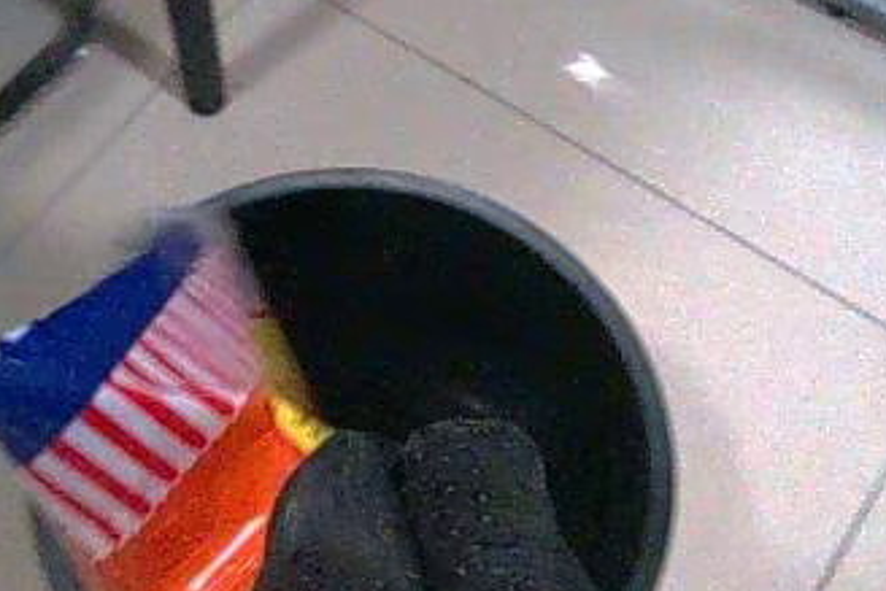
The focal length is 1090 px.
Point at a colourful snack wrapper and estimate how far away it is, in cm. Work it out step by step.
Location: (149, 433)
Opposite edges: (66, 538), (294, 399)
Size in pixels = √((294 - 66)² + (538 - 399)²) = 267 px
Physical size ≈ 3.0 cm
Distance from the camera = focal length × physical size / size in pixels = 1090 × 3.0 / 267 = 12.2 cm
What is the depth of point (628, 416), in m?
0.454
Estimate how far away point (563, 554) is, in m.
0.075
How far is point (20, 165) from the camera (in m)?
0.794
